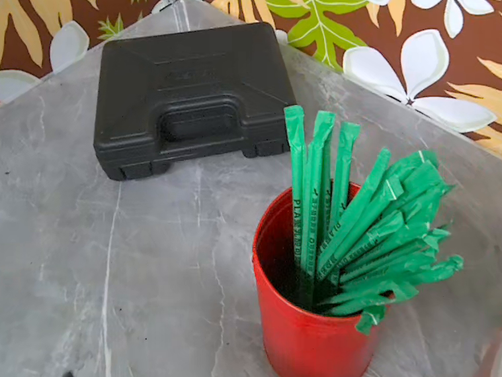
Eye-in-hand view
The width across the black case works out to 23 centimetres.
